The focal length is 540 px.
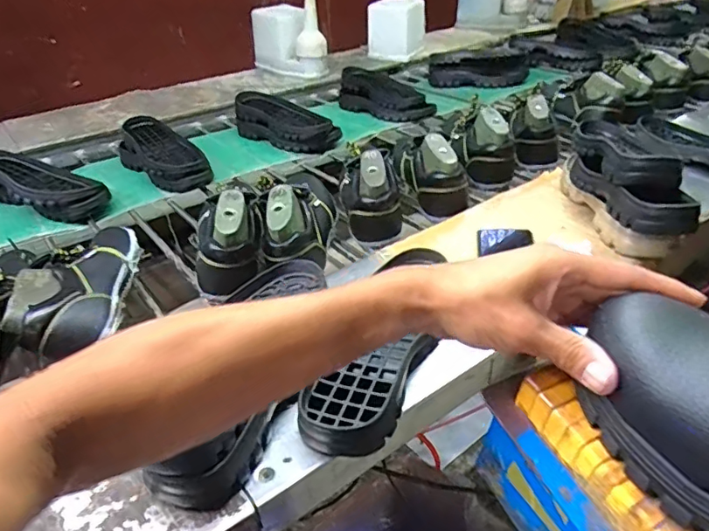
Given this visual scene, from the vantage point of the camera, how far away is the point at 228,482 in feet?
1.42

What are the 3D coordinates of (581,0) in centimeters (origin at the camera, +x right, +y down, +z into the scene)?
(87.6, -102.2, 206.9)

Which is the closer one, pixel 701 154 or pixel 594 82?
pixel 701 154

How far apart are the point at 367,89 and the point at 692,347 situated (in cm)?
120.0

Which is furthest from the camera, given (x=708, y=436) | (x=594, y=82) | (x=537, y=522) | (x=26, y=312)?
(x=594, y=82)

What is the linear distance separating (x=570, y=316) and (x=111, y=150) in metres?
1.15

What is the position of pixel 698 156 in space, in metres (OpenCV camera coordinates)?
(0.594, -0.188, 0.926)

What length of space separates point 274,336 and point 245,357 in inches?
0.81

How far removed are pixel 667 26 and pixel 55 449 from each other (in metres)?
2.36

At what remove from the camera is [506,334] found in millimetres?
321

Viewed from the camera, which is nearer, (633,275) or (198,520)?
(633,275)

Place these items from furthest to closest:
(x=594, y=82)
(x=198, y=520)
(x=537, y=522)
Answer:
(x=594, y=82)
(x=198, y=520)
(x=537, y=522)

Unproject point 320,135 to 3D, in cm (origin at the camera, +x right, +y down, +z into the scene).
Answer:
(-7.3, -27.8, 115.0)

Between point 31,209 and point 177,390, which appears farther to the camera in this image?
point 31,209

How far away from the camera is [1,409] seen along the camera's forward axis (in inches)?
10.63

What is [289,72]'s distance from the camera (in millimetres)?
1554

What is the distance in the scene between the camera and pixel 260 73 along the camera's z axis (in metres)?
1.62

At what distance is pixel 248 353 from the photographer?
311mm

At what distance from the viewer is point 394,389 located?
1.600 ft

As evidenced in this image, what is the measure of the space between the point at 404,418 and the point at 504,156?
603 millimetres

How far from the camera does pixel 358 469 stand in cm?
49.6

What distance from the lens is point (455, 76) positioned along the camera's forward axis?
1.56 meters

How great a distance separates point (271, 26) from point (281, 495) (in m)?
1.49
